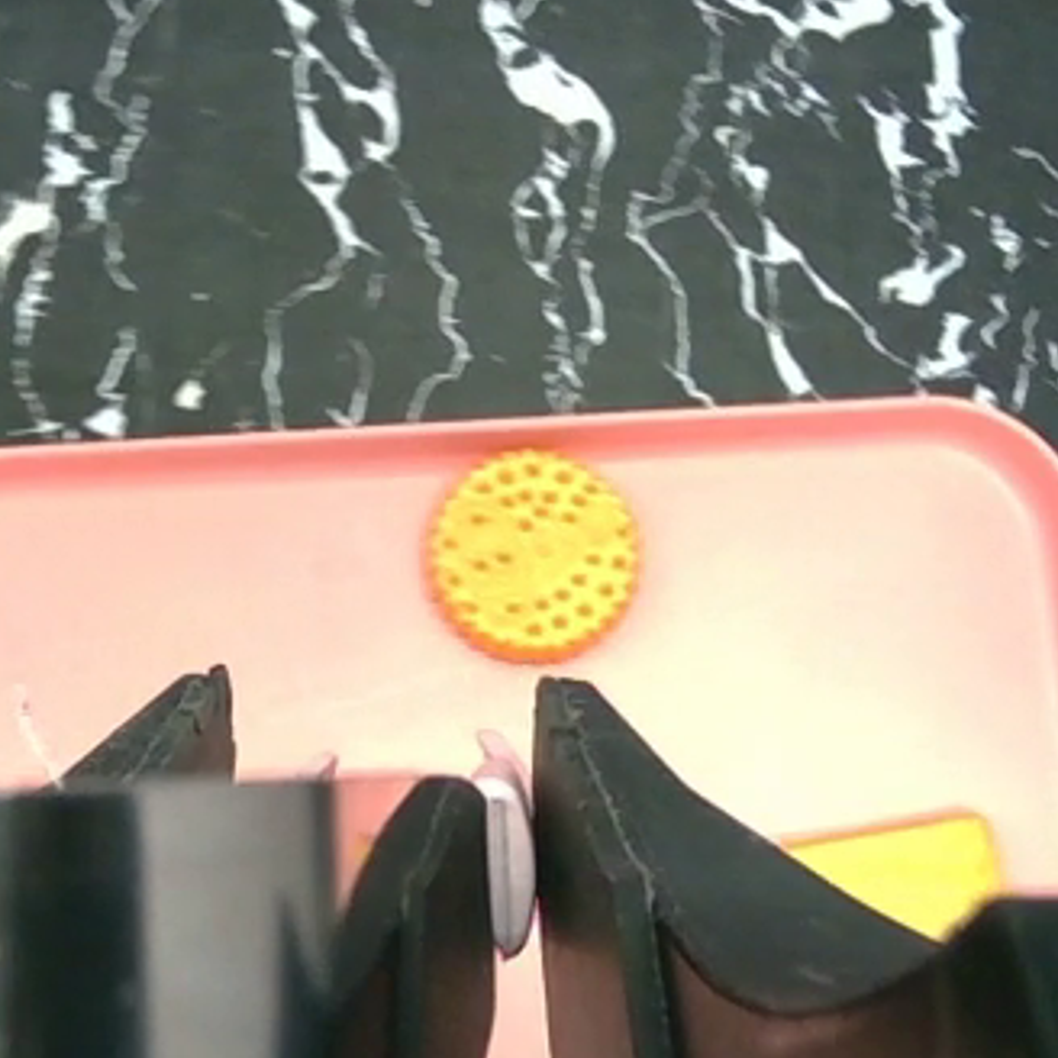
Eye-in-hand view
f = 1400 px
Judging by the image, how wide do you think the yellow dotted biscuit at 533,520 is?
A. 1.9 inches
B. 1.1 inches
A. 1.9 inches
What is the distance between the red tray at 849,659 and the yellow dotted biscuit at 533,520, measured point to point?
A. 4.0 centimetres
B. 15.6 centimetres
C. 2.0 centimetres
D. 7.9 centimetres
D. 7.9 centimetres
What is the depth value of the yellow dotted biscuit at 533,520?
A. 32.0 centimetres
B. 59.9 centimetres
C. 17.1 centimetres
A. 32.0 centimetres
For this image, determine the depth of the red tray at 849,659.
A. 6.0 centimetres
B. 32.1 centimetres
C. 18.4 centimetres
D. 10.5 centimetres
B. 32.1 centimetres
